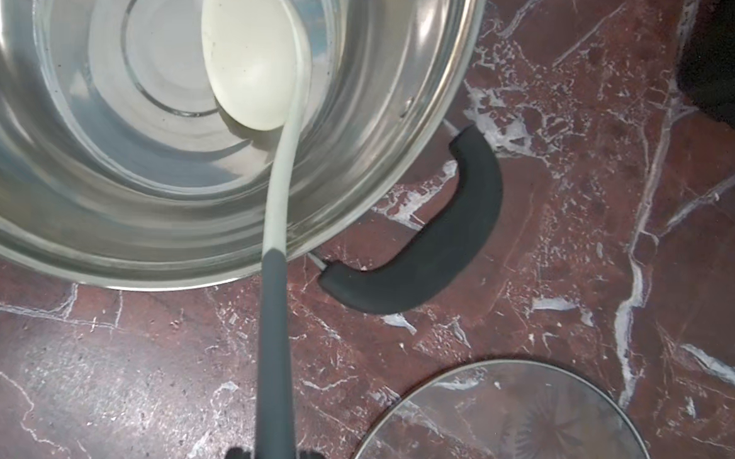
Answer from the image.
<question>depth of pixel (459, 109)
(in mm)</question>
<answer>Its depth is about 309 millimetres.</answer>
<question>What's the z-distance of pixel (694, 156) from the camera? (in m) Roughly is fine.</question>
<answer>It's 0.36 metres away.</answer>
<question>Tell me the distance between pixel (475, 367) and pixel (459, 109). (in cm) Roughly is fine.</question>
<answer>My estimate is 17 centimetres.</answer>
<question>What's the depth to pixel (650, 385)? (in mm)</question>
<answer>Around 360 millimetres.</answer>
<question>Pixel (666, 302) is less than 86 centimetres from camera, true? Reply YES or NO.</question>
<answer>YES.</answer>
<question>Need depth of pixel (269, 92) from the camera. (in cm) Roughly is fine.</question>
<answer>Approximately 22 centimetres.</answer>
